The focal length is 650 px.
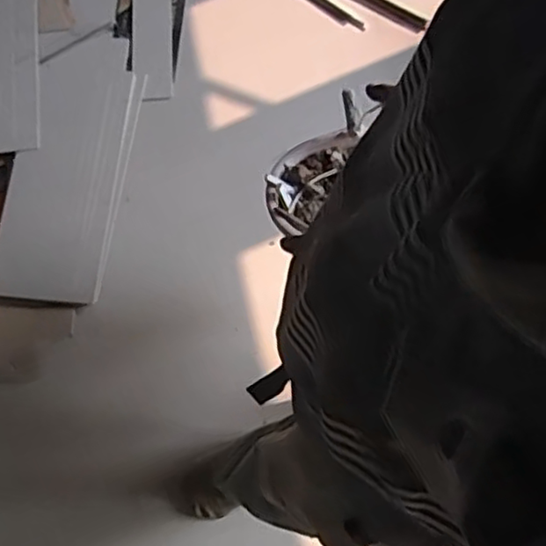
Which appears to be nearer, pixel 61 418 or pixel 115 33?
pixel 61 418

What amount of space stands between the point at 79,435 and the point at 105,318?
257mm

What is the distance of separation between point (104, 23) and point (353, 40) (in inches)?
24.73

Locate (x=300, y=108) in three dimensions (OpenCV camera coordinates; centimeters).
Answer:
(6.3, -39.7, 160.4)

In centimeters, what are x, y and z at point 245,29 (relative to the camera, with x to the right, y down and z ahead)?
(-7.1, -60.8, 165.5)

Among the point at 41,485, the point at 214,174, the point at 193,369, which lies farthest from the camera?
the point at 214,174

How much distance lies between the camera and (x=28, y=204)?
1445mm

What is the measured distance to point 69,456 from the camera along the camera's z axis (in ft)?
4.248

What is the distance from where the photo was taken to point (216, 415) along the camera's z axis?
136.8 centimetres

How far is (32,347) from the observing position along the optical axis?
1.357 meters

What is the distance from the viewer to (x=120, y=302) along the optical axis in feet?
4.657

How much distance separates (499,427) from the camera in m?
0.251

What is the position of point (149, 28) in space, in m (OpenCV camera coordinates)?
(-0.314, -0.612, 1.642)

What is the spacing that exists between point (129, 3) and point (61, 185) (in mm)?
538

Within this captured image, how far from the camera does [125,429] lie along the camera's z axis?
133.8 centimetres

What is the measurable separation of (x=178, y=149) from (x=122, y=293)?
379mm

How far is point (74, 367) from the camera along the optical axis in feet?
4.476

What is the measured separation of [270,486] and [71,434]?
0.688 meters

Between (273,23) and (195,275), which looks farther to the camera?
(273,23)

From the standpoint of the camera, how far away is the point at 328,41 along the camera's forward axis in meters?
1.646

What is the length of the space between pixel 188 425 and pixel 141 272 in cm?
35.7

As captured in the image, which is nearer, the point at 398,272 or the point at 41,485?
the point at 398,272

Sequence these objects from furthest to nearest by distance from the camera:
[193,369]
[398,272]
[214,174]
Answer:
1. [214,174]
2. [193,369]
3. [398,272]
